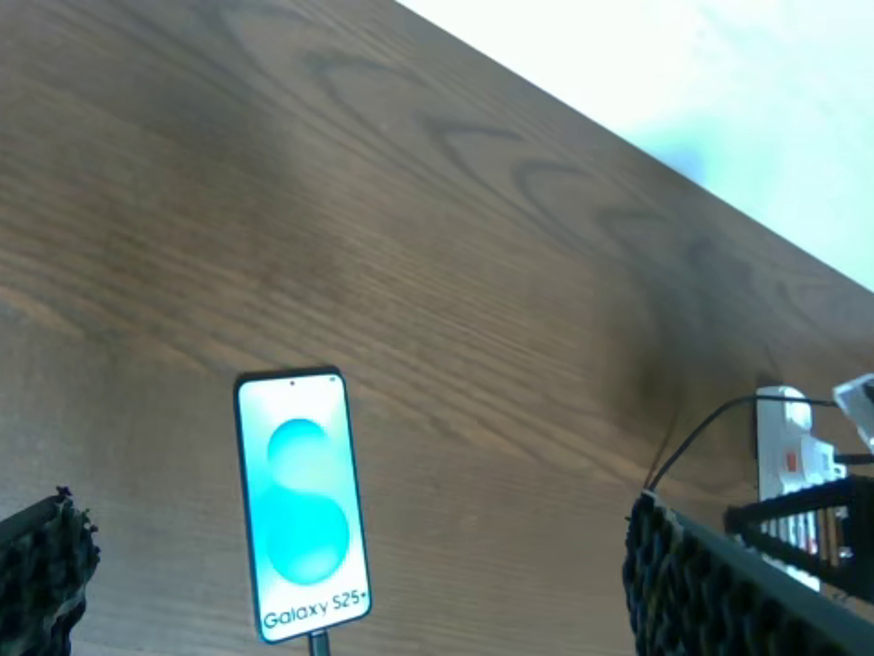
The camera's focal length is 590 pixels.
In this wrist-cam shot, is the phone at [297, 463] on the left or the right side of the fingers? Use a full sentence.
The side of the gripper that the phone at [297, 463] is on is the left.
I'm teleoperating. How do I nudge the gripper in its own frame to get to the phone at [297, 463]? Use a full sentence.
In the end effector's own frame, reaching the phone at [297, 463] takes a move of 4.2 cm to the left, 16.8 cm down and 22.7 cm forward.
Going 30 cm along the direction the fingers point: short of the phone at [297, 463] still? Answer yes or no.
no
